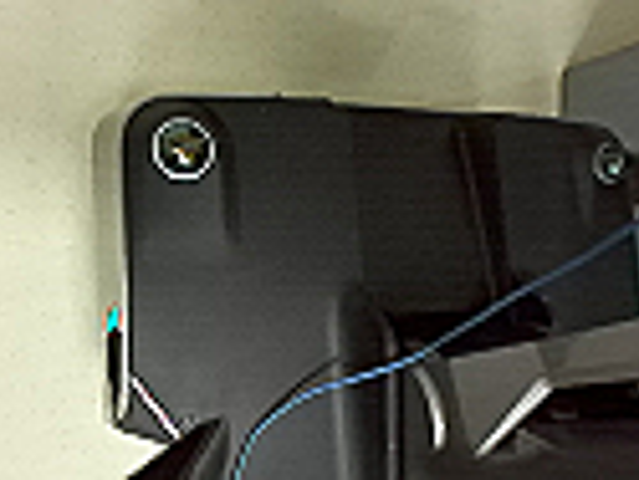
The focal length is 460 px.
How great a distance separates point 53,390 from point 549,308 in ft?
2.127

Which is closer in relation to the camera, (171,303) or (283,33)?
(171,303)

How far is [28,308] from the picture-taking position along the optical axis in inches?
23.86

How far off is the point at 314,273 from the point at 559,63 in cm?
85.1

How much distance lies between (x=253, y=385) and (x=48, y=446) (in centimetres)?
40.8

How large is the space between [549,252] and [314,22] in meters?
0.508

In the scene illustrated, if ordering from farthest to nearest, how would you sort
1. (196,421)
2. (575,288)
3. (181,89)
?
(181,89), (575,288), (196,421)

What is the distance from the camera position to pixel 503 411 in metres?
0.321

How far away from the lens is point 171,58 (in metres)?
0.671

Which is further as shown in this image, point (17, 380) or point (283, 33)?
point (283, 33)

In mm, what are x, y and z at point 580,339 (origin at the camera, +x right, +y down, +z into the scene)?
(167, 64, 309)

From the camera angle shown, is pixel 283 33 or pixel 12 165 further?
pixel 283 33

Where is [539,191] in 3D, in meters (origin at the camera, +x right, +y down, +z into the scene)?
(0.263, -0.058, 0.575)

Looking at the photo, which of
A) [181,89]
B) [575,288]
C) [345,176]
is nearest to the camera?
[345,176]

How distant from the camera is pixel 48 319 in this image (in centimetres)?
61.6

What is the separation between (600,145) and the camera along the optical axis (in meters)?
0.612

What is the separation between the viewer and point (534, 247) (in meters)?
0.562

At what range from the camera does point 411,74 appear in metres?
0.850

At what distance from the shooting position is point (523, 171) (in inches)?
22.35

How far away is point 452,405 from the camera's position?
0.364 metres

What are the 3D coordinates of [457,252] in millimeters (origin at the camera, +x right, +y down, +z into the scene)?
(160, 15, 551)

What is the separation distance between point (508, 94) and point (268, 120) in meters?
0.684

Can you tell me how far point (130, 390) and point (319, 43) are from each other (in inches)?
24.36
